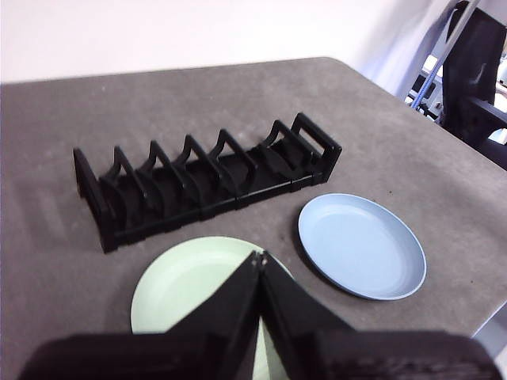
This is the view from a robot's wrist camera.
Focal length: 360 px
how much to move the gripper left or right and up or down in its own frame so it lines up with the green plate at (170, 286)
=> left: 108 millimeters, then down: 190 millimeters
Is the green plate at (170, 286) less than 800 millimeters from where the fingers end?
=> yes
